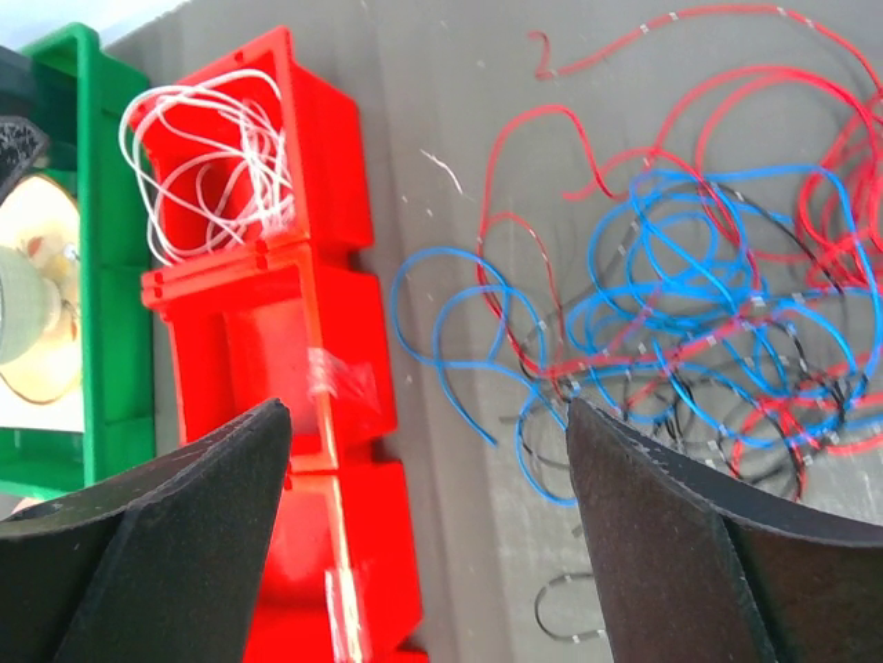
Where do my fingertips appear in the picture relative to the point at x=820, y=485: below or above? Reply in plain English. The fingertips appear above the point at x=820, y=485 in the picture.
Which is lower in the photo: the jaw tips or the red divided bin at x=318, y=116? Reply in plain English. In the photo, the jaw tips appear lower than the red divided bin at x=318, y=116.
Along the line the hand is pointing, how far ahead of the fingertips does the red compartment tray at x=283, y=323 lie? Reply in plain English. The forward offset of the red compartment tray at x=283, y=323 from the gripper's fingertips along the tool axis is 179 mm.
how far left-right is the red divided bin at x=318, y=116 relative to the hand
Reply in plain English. Compared with the fingertips, the red divided bin at x=318, y=116 sits off to the side by 69 mm left.
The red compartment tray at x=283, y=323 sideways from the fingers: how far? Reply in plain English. Seen from the wrist camera, the red compartment tray at x=283, y=323 is offset from the fingertips by 110 mm left.
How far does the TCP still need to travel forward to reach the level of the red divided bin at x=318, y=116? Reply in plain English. The axial distance from the jaws to the red divided bin at x=318, y=116 is 226 mm.
